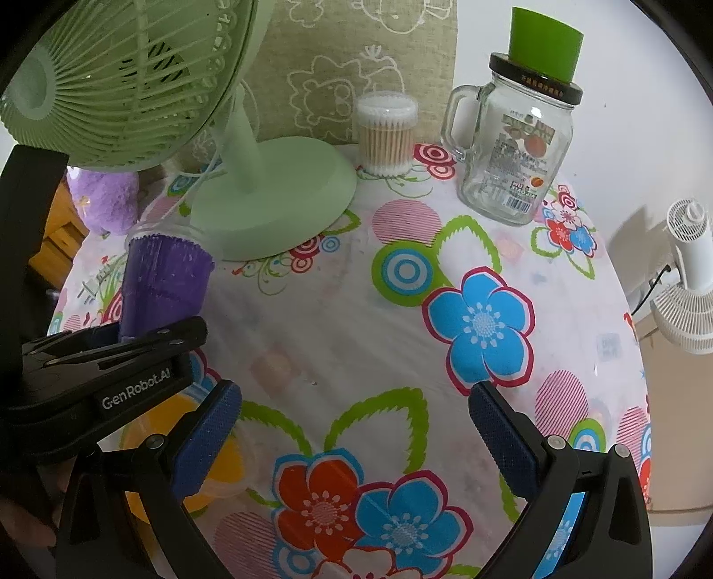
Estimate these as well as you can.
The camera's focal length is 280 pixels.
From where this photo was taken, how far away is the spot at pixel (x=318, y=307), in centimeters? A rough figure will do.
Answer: I'd say 19 cm.
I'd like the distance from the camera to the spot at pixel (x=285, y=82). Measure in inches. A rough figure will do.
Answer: Maybe 9 in.
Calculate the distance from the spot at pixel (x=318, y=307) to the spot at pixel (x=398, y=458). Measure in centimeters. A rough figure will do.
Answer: Somewhere around 11 cm.
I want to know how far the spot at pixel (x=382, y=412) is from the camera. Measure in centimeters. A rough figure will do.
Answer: That's 16 cm.
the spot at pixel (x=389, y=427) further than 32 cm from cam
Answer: Nope
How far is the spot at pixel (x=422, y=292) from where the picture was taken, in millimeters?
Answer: 191 mm.
